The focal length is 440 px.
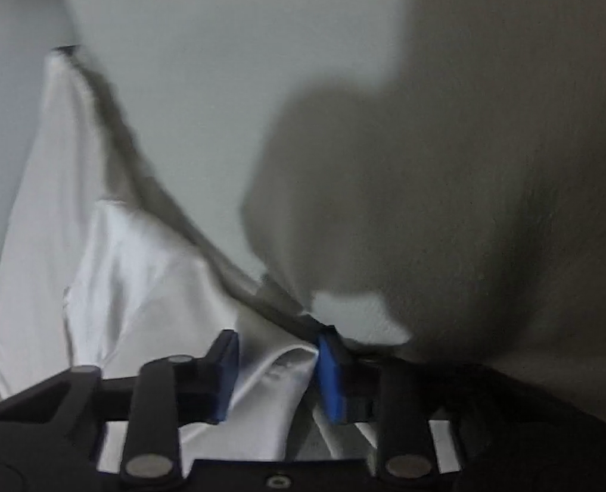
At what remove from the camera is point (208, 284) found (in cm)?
18.2

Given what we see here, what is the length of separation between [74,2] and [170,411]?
439mm

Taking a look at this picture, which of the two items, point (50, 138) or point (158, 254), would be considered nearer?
point (158, 254)

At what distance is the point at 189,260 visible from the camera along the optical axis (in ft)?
0.642

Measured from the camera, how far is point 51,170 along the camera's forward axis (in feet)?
1.263

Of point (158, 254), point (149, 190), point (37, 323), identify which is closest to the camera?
point (158, 254)

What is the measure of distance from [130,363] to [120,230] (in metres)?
0.082

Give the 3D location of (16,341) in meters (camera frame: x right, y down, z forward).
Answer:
(-0.328, 0.113, 0.428)

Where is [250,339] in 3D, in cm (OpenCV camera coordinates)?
(-1.7, 3.1, 14.3)

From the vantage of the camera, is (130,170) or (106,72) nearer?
(130,170)

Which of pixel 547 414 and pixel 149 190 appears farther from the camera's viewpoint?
pixel 149 190

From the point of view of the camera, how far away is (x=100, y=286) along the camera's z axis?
0.254 m

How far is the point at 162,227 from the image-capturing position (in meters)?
0.225

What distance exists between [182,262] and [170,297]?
1.7cm

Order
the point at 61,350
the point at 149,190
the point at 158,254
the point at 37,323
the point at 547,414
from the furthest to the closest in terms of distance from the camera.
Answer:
1. the point at 37,323
2. the point at 61,350
3. the point at 149,190
4. the point at 158,254
5. the point at 547,414

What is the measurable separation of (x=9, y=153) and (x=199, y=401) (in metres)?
0.538

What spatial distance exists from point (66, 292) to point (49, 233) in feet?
0.304

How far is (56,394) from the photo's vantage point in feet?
0.253

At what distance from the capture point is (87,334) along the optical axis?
0.257 meters

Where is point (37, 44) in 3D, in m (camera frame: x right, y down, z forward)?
(-0.308, -0.235, 0.414)

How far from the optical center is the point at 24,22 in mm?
395

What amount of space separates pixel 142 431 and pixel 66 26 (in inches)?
20.11

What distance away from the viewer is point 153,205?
0.820 ft
